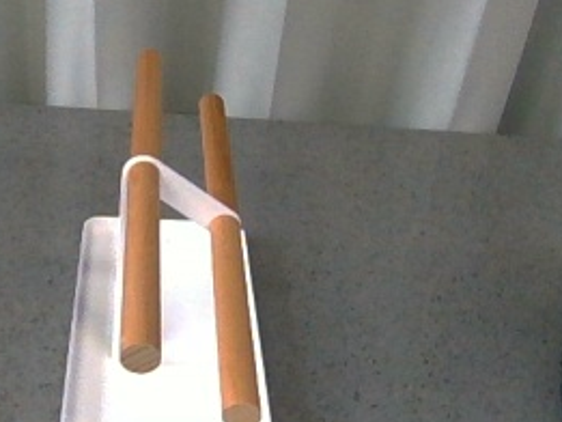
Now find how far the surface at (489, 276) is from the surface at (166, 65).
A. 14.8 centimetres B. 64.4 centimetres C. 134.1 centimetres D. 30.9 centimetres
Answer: D. 30.9 centimetres
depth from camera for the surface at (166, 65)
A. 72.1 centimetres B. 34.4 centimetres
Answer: A. 72.1 centimetres
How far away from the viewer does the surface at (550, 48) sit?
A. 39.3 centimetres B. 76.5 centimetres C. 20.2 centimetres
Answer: B. 76.5 centimetres
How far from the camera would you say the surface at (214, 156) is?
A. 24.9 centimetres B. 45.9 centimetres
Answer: B. 45.9 centimetres
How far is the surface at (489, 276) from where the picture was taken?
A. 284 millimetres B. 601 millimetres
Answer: B. 601 millimetres
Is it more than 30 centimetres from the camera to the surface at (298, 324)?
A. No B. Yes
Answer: B. Yes
